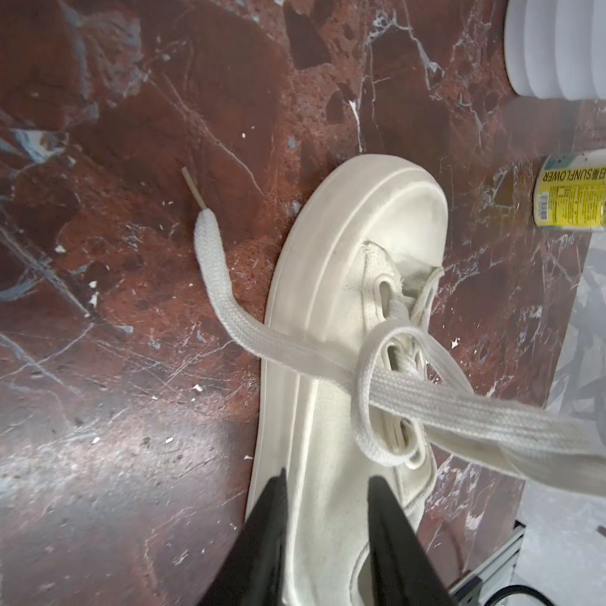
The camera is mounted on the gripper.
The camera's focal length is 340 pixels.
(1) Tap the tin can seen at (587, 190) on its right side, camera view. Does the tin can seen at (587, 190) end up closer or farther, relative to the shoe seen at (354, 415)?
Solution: Closer.
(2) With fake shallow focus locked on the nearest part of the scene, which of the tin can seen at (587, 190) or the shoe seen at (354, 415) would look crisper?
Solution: The shoe.
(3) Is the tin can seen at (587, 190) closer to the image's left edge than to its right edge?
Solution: No.
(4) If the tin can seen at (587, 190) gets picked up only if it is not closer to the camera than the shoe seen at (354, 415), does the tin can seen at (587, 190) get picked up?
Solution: Yes.
